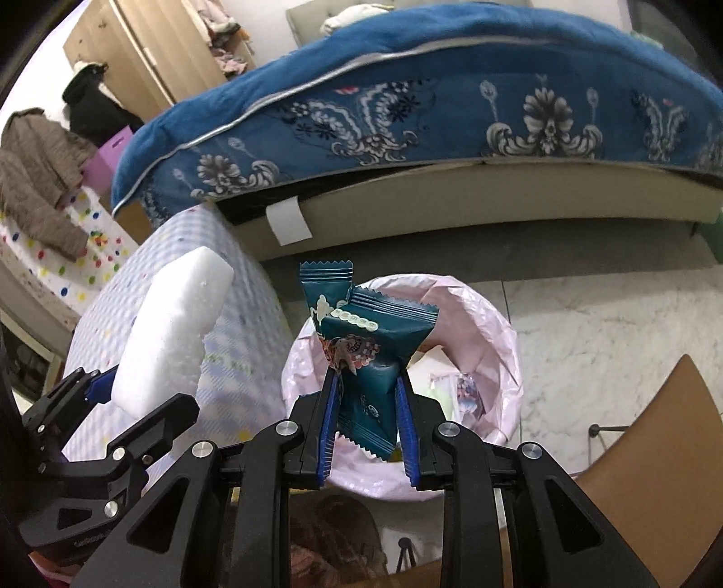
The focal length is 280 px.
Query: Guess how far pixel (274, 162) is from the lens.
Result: 17.0 inches or so.
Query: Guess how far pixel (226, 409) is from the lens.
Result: 8.2 inches or so.
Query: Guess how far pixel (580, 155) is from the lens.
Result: 12.8 inches or so.
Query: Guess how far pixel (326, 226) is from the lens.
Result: 23.1 inches or so.
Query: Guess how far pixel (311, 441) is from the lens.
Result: 2.9 inches or so.
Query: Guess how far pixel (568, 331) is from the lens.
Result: 19.2 inches or so.
